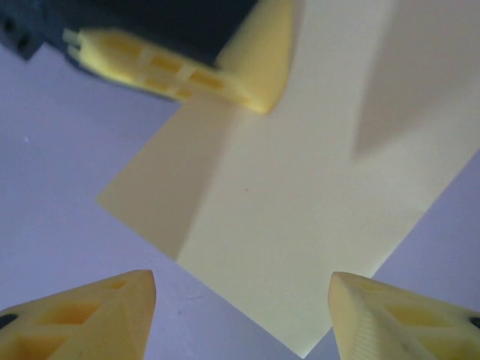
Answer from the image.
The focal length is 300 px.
Operator: Along the gripper's pointing direction, how far is the fingertip plane from the flat paper near 300,188? Measure in mm. Number only.
Robot: 52
Operator: The flat paper near 300,188 - right of the hand or not? Yes or no?
Robot: yes
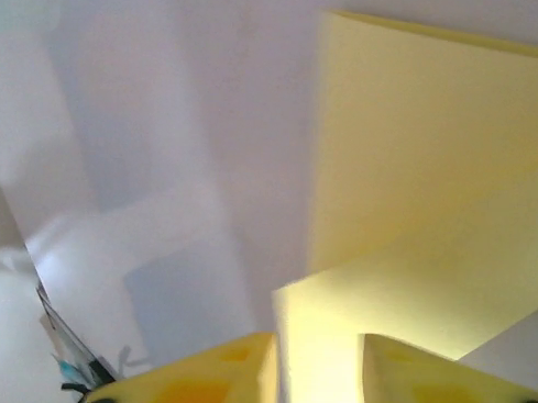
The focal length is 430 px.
Operator: Along the gripper's pointing direction, how far is the fingertip plane from the paper plane near 448,189? Measure in mm. Number only.
Robot: 20
Operator: The paper plane near 448,189 - right of the hand or not? Yes or no?
Robot: yes
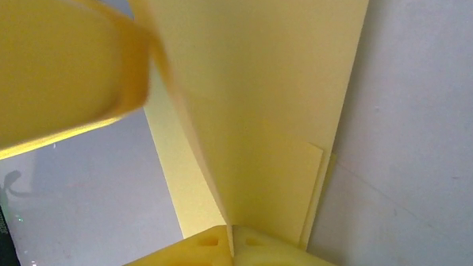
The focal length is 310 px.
Operator: Along the gripper's pointing direction, how far is the fingertip plane from the paper near 278,58? Measure in mm. Number only.
Robot: 11
Operator: The paper near 278,58 - right of the hand or not? Yes or no?
Robot: yes
